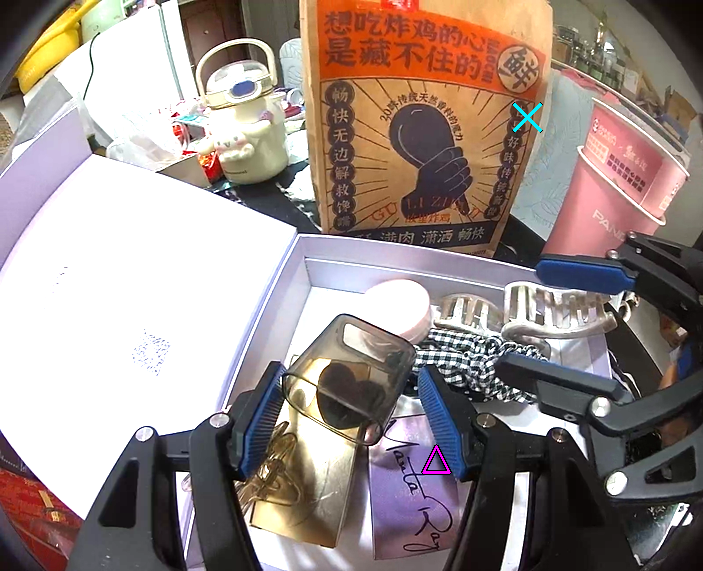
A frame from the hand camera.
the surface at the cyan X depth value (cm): 12
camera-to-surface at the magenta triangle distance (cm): 13
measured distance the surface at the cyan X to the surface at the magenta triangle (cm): 22
